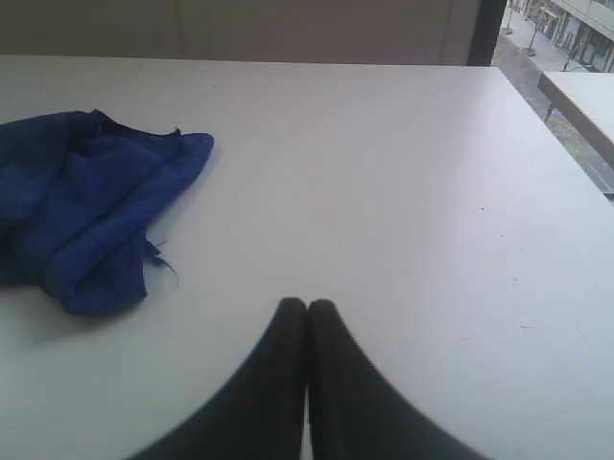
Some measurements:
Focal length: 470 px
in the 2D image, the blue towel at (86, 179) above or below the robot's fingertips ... Above
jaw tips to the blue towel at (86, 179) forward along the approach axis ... 31.6 centimetres
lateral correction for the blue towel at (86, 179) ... Left
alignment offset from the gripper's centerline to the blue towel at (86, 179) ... Left 19.5 centimetres, down 5.4 centimetres
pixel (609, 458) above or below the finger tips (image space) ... Below
